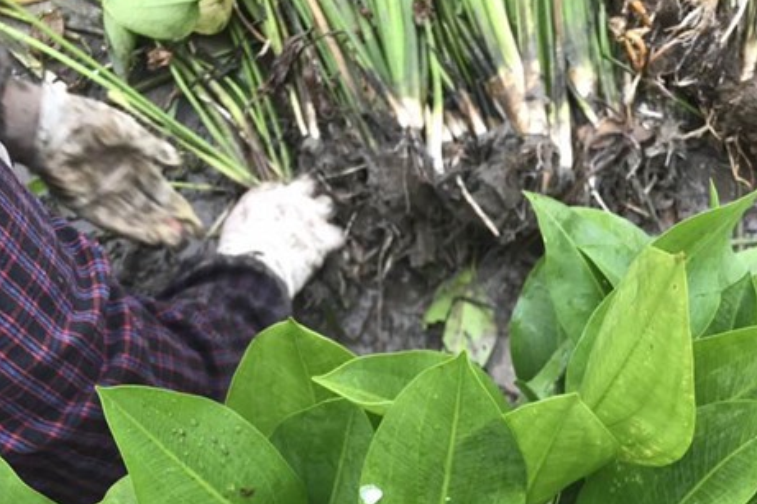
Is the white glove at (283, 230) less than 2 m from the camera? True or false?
True.
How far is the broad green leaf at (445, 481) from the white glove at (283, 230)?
0.70 m.
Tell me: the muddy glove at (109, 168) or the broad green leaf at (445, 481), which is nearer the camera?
The broad green leaf.
